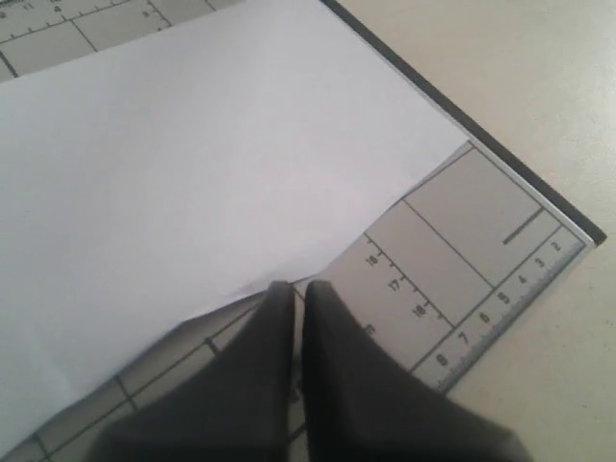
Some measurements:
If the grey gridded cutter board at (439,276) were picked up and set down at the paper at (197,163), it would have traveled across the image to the left.
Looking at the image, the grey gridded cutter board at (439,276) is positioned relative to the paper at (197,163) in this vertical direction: down.
